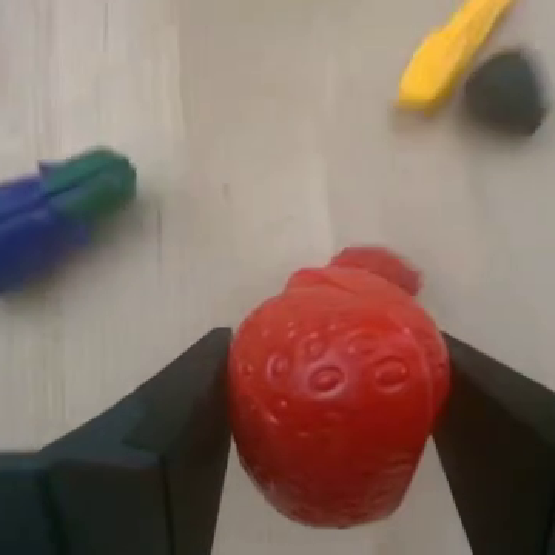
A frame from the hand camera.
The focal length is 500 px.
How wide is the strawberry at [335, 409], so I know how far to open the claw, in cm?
The strawberry at [335, 409]: about 3.8 centimetres.

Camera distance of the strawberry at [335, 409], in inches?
Around 3.1 inches.

